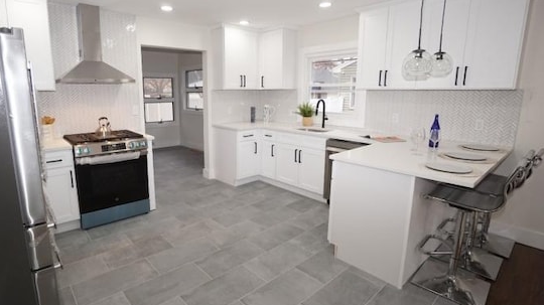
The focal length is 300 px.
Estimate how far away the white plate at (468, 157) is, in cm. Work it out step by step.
Edge pixels: (443, 155), (488, 158)
Actual size ≈ 38.1 cm
Apparent size = sqrt((488 - 443)^2 + (158 - 155)^2) = 45 px
Distance = focal length * actual size / apparent size = 300 * 38.1 / 45 = 254.0 cm
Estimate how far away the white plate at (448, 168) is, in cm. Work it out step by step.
Edge pixels: (424, 164), (472, 172)
Actual size ≈ 34.7 cm
Apparent size = sqrt((472 - 424)^2 + (172 - 164)^2) = 49 px
Distance = focal length * actual size / apparent size = 300 * 34.7 / 49 = 212.4 cm
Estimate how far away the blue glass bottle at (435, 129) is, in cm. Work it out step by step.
Edge pixels: (437, 113), (433, 148)
Actual size ≈ 32.7 cm
Apparent size = sqrt((437 - 433)^2 + (148 - 113)^2) = 35 px
Distance = focal length * actual size / apparent size = 300 * 32.7 / 35 = 280.3 cm
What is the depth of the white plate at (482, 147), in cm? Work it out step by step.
Edge pixels: (459, 145), (500, 149)
Actual size ≈ 39.9 cm
Apparent size = sqrt((500 - 459)^2 + (149 - 145)^2) = 41 px
Distance = focal length * actual size / apparent size = 300 * 39.9 / 41 = 292.0 cm
